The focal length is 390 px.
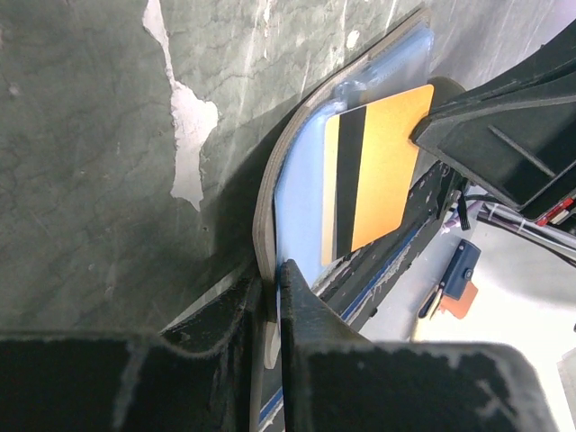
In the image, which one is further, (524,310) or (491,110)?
(524,310)

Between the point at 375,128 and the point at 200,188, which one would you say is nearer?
the point at 200,188

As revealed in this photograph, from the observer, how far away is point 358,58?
0.16 m

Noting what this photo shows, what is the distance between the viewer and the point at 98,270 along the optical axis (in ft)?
0.33

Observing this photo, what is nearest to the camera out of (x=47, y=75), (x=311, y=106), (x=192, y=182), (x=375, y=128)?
(x=47, y=75)

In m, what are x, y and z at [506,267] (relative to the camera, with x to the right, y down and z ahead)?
(0.583, 0.138, 1.026)

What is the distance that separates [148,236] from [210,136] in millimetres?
33

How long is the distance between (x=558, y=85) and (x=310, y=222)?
4.98 inches

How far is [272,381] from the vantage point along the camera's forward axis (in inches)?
8.98

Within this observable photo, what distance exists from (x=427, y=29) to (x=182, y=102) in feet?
0.45

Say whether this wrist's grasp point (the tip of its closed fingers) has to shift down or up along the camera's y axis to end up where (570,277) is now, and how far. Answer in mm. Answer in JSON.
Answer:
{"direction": "down", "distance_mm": 134}

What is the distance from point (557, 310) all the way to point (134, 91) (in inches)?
46.18

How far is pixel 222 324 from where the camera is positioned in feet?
0.28

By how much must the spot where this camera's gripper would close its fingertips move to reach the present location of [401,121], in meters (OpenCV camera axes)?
(0.055, -0.060, 0.021)

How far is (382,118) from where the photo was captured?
16.2 cm

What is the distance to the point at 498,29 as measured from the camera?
1.031 ft

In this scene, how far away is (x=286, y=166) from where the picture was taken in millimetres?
137

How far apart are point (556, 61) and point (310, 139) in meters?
0.13

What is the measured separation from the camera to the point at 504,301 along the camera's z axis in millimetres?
1036

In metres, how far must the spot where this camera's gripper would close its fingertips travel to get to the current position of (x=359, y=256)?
0.13

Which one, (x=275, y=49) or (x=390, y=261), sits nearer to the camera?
(x=275, y=49)

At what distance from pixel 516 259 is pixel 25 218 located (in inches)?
45.00

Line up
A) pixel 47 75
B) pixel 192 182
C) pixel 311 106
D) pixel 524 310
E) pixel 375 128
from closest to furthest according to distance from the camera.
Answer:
pixel 47 75 < pixel 192 182 < pixel 311 106 < pixel 375 128 < pixel 524 310

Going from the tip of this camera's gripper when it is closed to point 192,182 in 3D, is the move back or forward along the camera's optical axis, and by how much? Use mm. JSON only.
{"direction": "back", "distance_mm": 35}

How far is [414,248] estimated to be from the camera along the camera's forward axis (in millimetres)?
379

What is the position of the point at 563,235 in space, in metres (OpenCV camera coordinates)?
(0.492, 0.034, 0.682)

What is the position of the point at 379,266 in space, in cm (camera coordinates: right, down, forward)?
(7.5, 4.2, 31.9)
